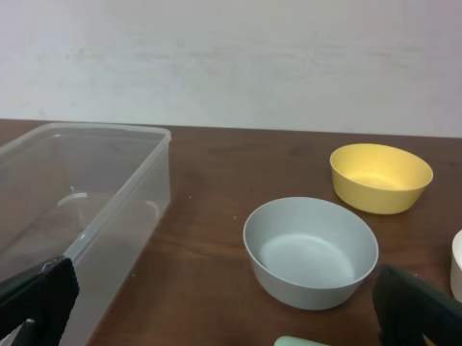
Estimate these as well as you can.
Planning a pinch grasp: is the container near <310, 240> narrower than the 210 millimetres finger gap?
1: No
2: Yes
2
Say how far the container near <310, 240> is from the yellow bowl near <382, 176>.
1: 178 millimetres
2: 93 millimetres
1
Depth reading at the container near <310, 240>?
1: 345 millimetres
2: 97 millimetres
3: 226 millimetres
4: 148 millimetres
1
